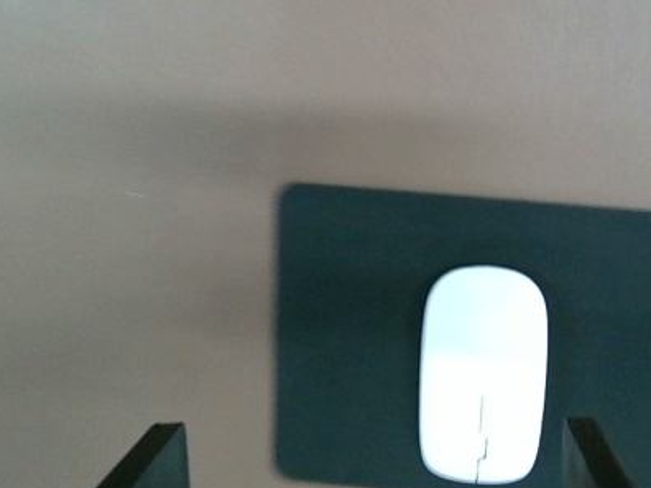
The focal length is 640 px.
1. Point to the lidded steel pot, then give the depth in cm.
No lidded steel pot in this image.
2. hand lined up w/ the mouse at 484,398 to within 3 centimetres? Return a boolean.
False
